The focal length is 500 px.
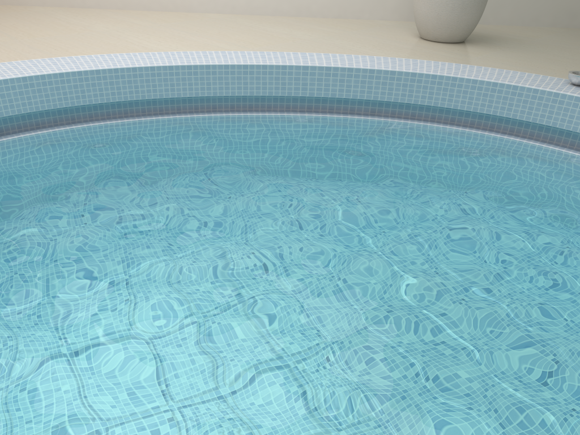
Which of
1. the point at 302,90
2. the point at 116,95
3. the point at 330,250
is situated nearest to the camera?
the point at 330,250

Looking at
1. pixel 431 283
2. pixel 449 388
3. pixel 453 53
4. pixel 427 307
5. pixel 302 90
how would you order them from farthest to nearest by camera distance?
pixel 453 53
pixel 302 90
pixel 431 283
pixel 427 307
pixel 449 388

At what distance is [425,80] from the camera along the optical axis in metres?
3.17

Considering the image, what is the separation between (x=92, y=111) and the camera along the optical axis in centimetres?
311

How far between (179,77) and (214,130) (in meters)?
0.41

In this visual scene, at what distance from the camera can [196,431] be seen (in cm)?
127

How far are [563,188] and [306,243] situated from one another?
1.46 m

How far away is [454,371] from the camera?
147 centimetres

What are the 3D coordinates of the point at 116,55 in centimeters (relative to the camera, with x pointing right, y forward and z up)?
(-110, 320, 103)

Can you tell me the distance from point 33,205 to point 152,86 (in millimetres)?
1195

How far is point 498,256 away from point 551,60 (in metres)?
2.70

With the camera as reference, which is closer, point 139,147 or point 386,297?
point 386,297

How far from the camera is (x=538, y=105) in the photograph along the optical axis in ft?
9.78

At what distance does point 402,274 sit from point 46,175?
1.76 metres

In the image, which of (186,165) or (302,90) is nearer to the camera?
(186,165)

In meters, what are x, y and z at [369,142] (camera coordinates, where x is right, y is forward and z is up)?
(0.47, 3.00, 0.45)

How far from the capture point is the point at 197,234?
6.73 ft

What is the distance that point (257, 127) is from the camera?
3139 millimetres

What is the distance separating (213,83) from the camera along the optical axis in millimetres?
3185

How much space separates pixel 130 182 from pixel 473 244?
1.59 metres

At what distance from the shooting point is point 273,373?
56.6 inches

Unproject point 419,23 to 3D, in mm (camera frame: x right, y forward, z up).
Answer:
(1140, 4406, 1702)

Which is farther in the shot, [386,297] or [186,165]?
[186,165]
